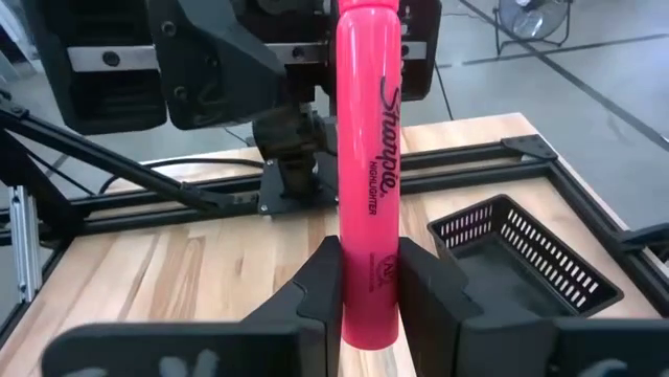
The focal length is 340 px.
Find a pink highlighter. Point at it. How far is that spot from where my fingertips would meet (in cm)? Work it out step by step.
Where the fingertips would meet: pixel (368, 248), depth ≈ 10.9 cm
Pink highlighter: pixel (368, 26), depth ≈ 8.2 cm
Ahead = object depth − fingertip depth = 8.2 − 10.9 = -2.7 cm
Right of the fingertips ≈ -0.3 cm
Down from the fingertips ≈ -5.8 cm
Distance = √(ahead² + right² + down²) = √((-2.7)² + (-0.3)² + (-5.8)²) = 6.4 cm
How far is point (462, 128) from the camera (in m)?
0.611
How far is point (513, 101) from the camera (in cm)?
228.7
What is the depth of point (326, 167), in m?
0.515
